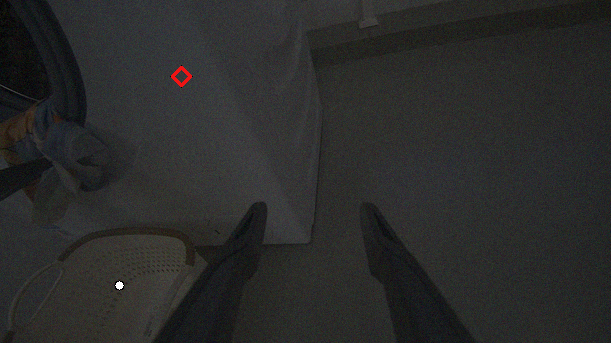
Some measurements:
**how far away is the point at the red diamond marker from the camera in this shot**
About 193 millimeters.

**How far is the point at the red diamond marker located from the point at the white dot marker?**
About 493 millimeters.

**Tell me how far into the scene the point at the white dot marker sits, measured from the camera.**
About 458 millimeters.

